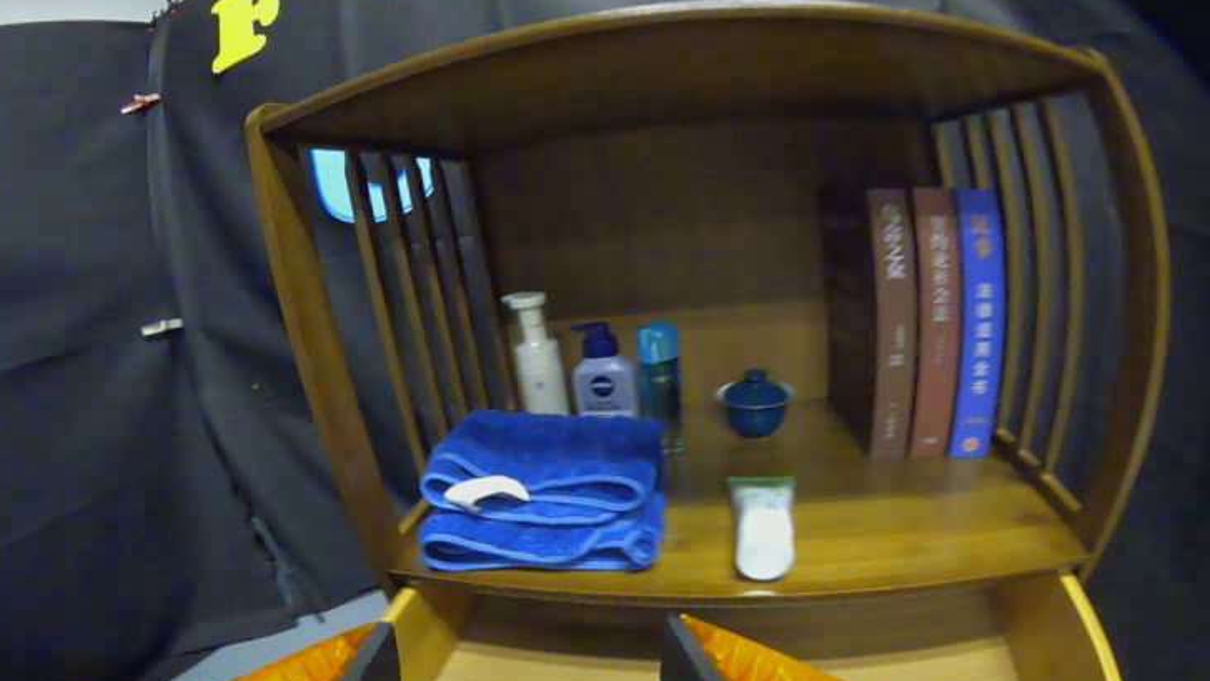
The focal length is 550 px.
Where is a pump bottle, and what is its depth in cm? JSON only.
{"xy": [603, 372], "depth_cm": 51.8}
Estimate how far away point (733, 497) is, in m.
0.417
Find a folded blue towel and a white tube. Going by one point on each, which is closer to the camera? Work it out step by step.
Folded blue towel: pixel (543, 493), depth ≈ 38.8 cm
White tube: pixel (764, 530), depth ≈ 34.6 cm
Compare the depths: 34.6 < 38.8
Answer: white tube
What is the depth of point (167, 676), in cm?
92.3
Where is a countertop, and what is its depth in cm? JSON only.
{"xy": [901, 530], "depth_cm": 32.6}
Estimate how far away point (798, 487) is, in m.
0.415
